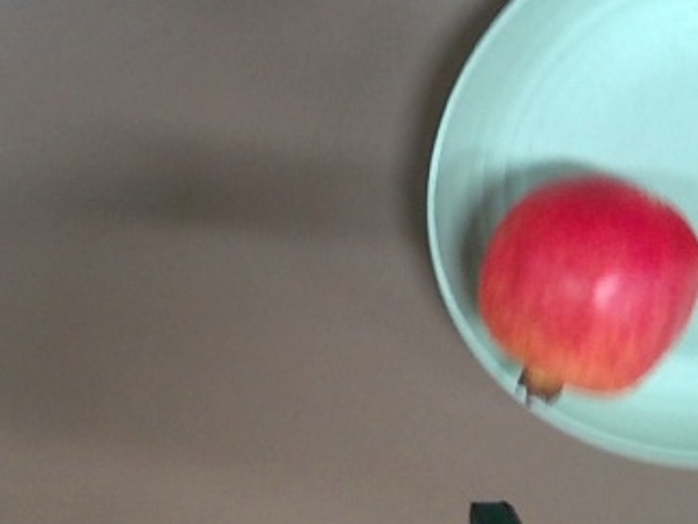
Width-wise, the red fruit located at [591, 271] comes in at 76 mm.
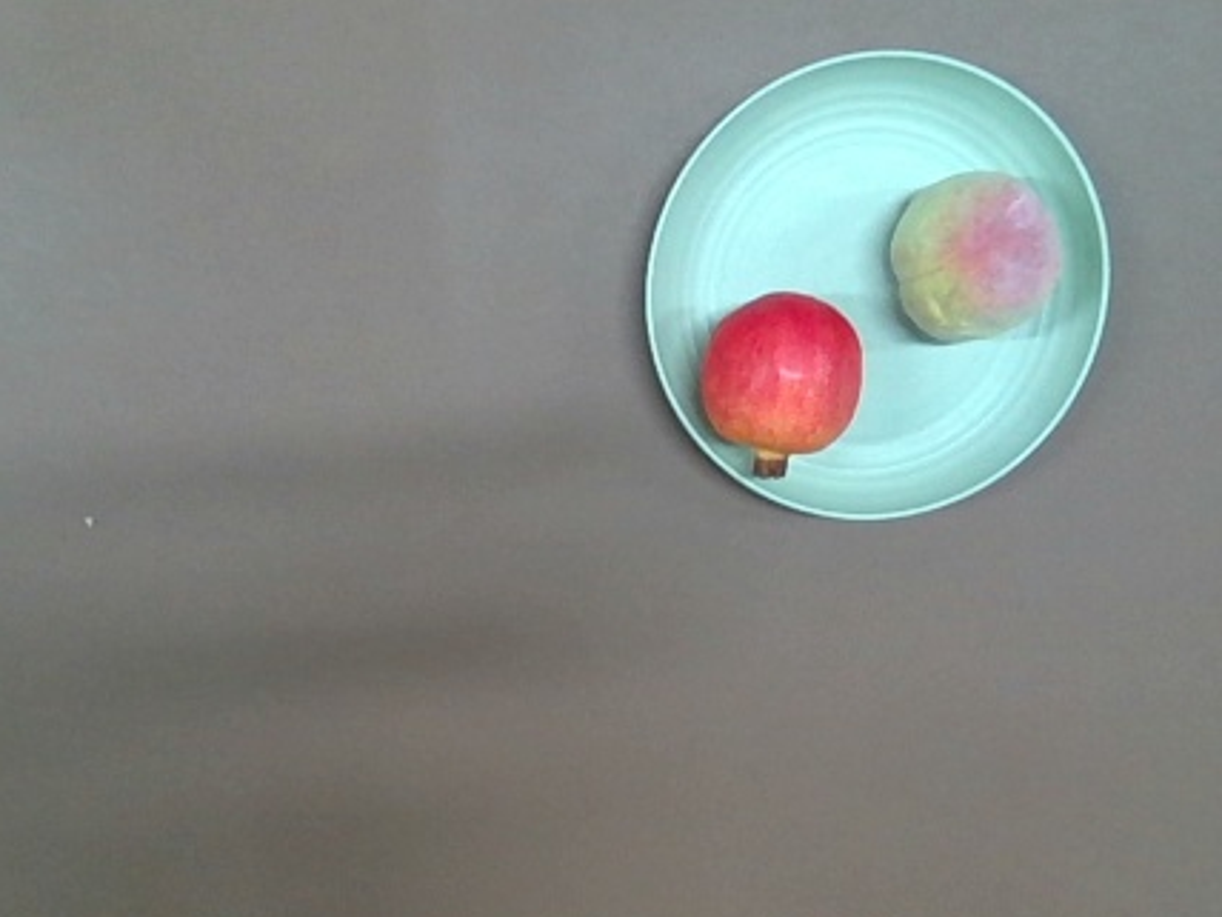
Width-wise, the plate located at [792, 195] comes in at 225 mm.
